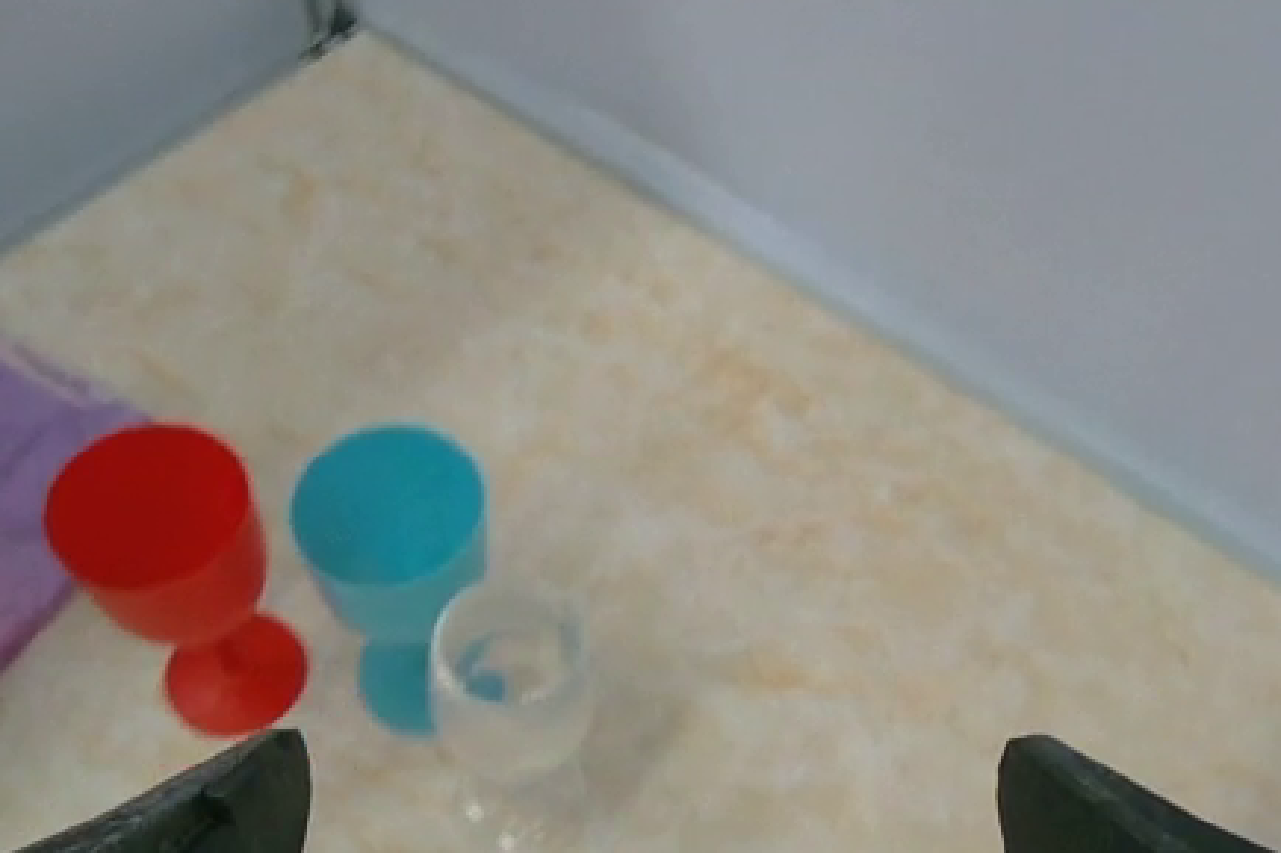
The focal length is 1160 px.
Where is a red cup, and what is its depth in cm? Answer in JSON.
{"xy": [149, 517], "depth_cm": 51.9}
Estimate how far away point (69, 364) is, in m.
0.71
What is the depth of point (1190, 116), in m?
0.59
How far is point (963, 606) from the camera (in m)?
0.68
